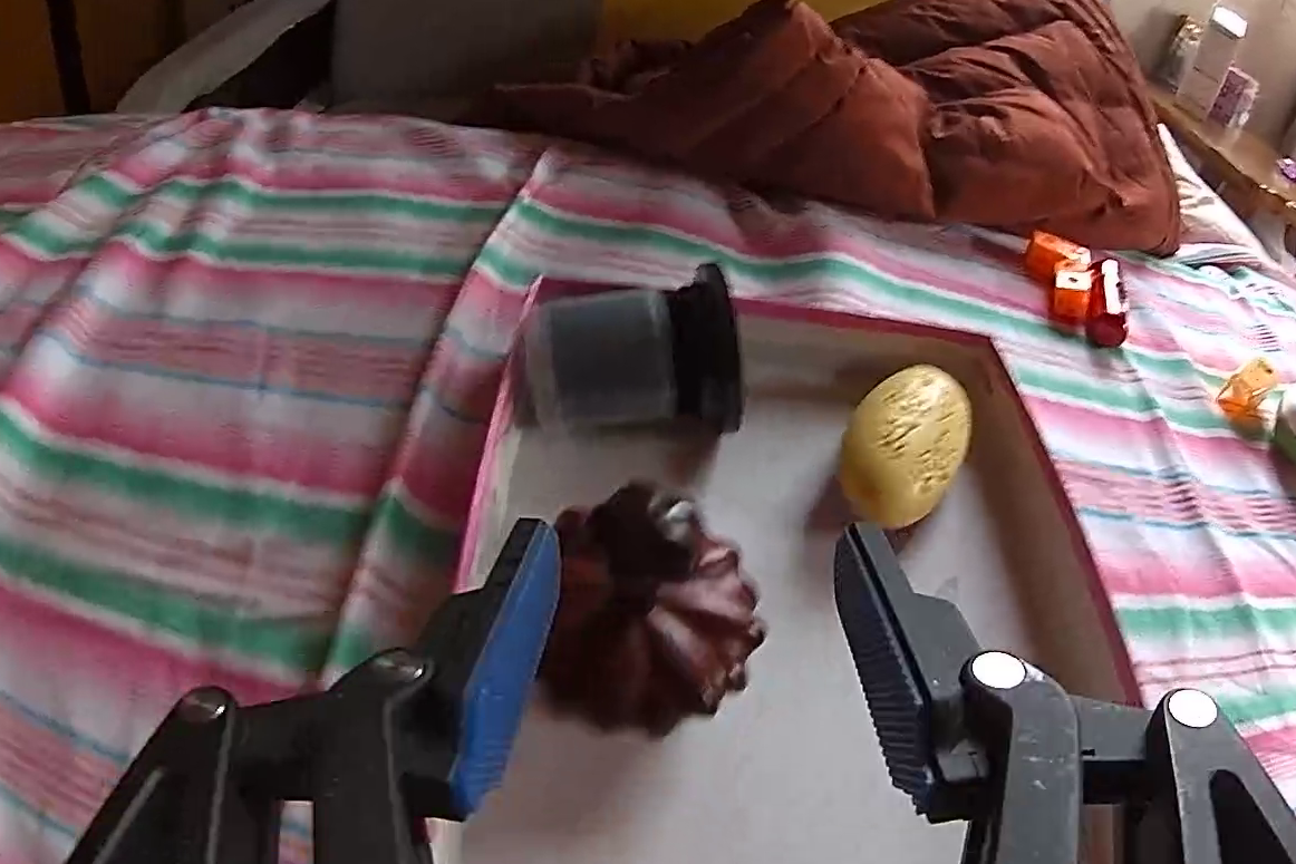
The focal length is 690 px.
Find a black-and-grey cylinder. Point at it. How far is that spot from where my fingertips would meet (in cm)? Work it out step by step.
Where the fingertips would meet: pixel (691, 533), depth ≈ 13.1 cm
Black-and-grey cylinder: pixel (626, 365), depth ≈ 21.1 cm
Ahead = object depth − fingertip depth = 21.1 − 13.1 = 8.0 cm
Right of the fingertips ≈ -2.0 cm
Down from the fingertips ≈ -3.2 cm
Distance = √(ahead² + right² + down²) = √(8.0² + (-2.0)² + (-3.2)²) = 8.8 cm
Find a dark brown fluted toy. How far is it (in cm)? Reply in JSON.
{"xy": [654, 621], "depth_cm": 15.3}
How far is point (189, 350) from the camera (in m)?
0.229
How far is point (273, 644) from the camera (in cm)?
15.8
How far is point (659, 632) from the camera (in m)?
0.152
